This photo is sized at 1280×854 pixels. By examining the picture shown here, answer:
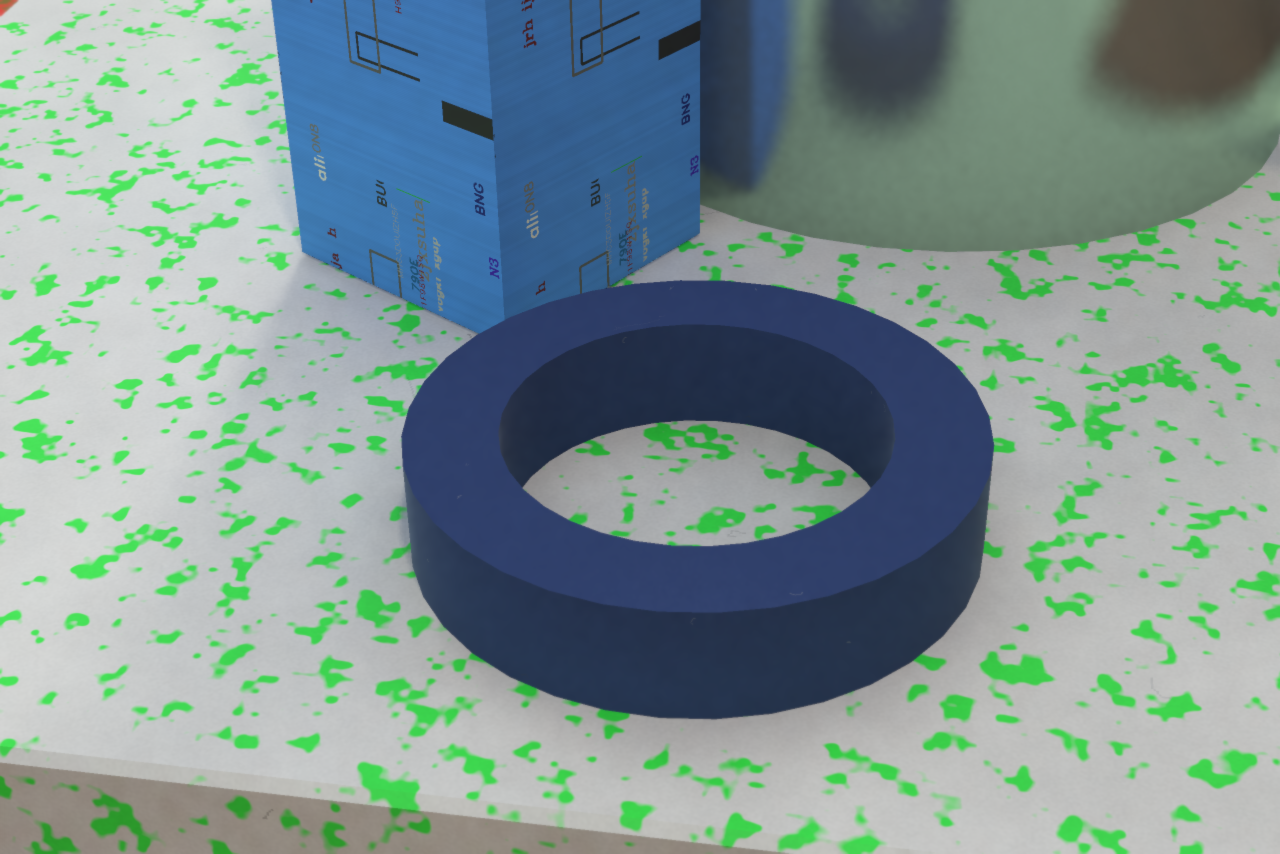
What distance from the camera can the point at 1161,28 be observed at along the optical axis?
0.464 metres

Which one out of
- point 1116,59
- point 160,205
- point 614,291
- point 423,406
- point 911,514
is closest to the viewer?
point 911,514

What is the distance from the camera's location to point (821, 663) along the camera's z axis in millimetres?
349

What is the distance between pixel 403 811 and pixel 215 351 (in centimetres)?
15.5

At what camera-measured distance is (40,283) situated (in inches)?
19.02

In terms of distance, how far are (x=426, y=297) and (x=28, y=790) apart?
0.160m

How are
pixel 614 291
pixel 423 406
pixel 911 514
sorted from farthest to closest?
pixel 614 291 → pixel 423 406 → pixel 911 514

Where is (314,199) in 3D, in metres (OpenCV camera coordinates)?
(-0.078, -0.054, 0.479)

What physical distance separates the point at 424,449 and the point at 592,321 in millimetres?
56

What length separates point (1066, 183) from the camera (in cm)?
48.1

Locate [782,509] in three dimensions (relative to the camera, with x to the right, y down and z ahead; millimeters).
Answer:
(29, 17, 402)

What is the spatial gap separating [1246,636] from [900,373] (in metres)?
0.083

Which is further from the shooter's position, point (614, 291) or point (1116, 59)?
point (1116, 59)

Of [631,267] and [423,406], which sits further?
[631,267]

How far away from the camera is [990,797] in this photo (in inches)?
13.15

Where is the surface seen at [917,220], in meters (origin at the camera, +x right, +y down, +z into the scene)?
(0.067, -0.050, 0.486)

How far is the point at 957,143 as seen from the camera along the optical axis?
472 mm

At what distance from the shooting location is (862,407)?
15.84 inches

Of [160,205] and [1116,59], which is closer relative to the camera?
[1116,59]

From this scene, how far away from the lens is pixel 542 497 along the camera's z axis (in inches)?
16.02

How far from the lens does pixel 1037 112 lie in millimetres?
468

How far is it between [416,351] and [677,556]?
0.411ft

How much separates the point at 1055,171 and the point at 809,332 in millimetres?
101
